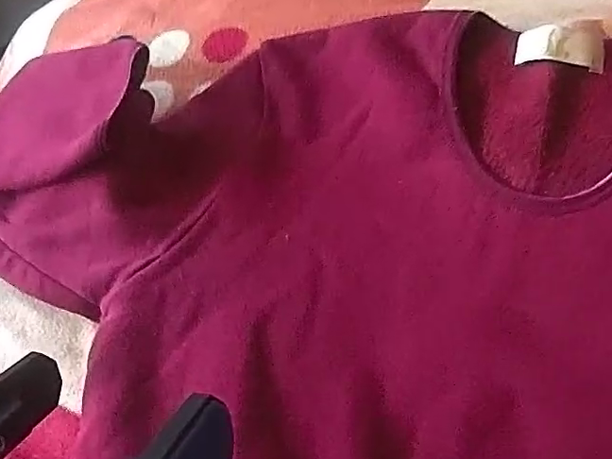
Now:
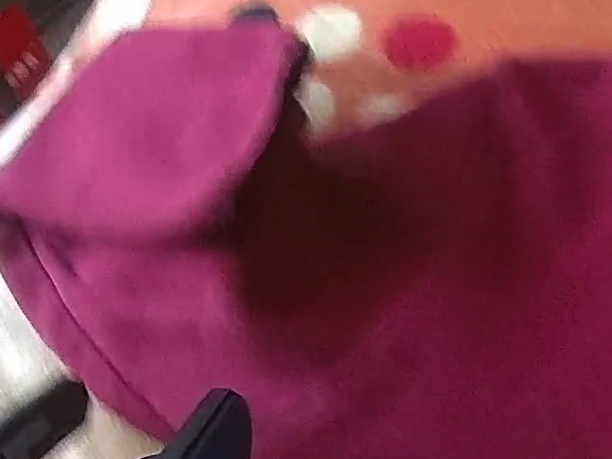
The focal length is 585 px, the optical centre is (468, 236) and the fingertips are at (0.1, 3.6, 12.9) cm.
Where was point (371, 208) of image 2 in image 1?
[189, 144]
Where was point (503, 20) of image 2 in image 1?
[278, 21]
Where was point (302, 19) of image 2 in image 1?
[152, 41]
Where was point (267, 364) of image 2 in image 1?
[130, 237]
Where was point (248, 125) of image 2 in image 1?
[114, 100]
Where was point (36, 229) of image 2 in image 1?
out of view
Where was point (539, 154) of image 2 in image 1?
[290, 96]
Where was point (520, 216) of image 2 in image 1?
[277, 132]
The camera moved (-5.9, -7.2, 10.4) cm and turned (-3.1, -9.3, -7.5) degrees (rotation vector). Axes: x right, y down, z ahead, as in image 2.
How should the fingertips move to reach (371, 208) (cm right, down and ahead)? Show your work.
Same point in image 1: (189, 144)
Lens distortion: too large to triangulate
Depth by eye ~ 20.6 cm
Right of the camera = (x - centre x) * depth / focal length = (371 - 468) * 20.6 / 585 = -3.4 cm
Down from the camera = (y - centre y) * depth / focal length = (208 - 236) * 20.6 / 585 = -1.0 cm
From the fingertips = (right, down, depth) - fingertips = (-3.4, -1.0, 20.6) - (0.1, 3.6, 12.9) = (-3.5, -4.6, 7.7) cm
Between the fingers? no
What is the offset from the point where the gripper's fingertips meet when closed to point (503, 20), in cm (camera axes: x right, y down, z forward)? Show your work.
Same point in image 1: (278, 21)
Lens distortion: too large to triangulate
Depth by eye ~ 23.7 cm
Right of the camera ~ 1.5 cm
Down from the camera ~ -9.2 cm
From the fingertips = (right, down, depth) - fingertips = (1.5, -9.2, 23.7) - (0.1, 3.6, 12.9) = (1.4, -12.8, 10.8) cm
Between the fingers? no
